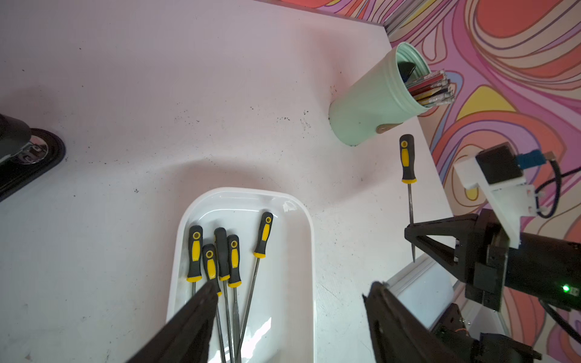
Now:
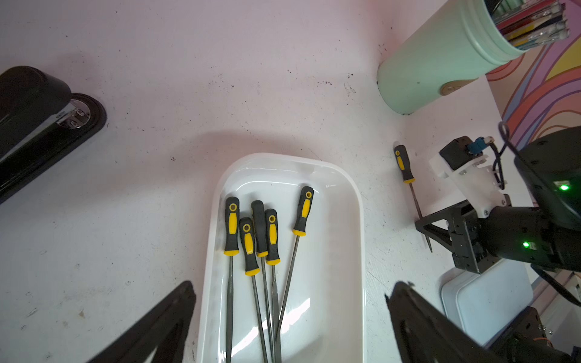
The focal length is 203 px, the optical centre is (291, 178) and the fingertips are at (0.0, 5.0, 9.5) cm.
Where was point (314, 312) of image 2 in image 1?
[273, 327]
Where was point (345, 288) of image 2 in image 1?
[300, 303]
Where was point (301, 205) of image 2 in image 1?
[262, 229]
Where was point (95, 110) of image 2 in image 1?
[53, 145]
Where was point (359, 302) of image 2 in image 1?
[310, 315]
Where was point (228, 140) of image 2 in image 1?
[193, 171]
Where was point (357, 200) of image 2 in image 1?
[309, 224]
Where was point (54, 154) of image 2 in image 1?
[4, 190]
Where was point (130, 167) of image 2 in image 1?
[90, 200]
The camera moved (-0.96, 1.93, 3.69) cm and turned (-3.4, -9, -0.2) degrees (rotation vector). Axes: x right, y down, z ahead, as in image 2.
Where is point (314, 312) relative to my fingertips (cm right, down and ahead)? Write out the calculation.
Match in image 1: (273, 327)
Lens distortion: small
With the camera's turn undone = (273, 327) rotated by (3.4, 9, 0.2) degrees = (305, 309)
Shift in x = 305 − 314 = -9 px, too small to triangulate
Depth ≈ 26.3 cm
Right of the camera ≈ 2.9 cm
Down from the camera ≈ 16.2 cm
From the fingertips = (right, down, depth) − fingertips = (2.9, 16.2, 26.3) − (0.0, 5.0, 9.5) = (2.9, 11.2, 16.8) cm
Between the fingers? no
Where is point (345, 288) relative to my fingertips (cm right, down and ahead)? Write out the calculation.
Match in image 1: (300, 303)
Lens distortion: small
With the camera's turn undone = (300, 303) rotated by (3.4, 9, 0.2) degrees = (331, 289)
Shift in x = 331 − 345 = -14 px
Pixels from centre = 331 − 291 = 40 px
Depth = (focal length × move right − pixels from centre × move ahead) / shift = (203 × (-0.96) − 40 × 3.69) / (-14) = (-194.88 − 147.6) / (-14) = -342.48 / (-14) = 24.5 cm
Right of the camera ≈ 6.5 cm
Down from the camera ≈ 12.4 cm
From the fingertips = (right, down, depth) − fingertips = (6.5, 12.4, 24.5) − (0.0, 5.0, 9.5) = (6.5, 7.4, 15.0) cm
Between the fingers? no
